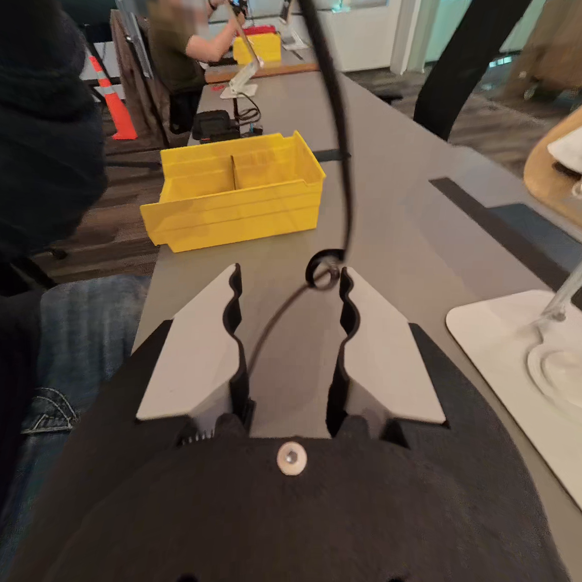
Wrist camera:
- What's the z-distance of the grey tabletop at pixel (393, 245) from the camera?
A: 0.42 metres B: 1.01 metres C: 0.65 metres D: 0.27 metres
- A
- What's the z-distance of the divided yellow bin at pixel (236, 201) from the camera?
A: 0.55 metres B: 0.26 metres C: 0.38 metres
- C
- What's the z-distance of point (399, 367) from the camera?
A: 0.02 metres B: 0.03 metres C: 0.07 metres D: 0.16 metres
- C
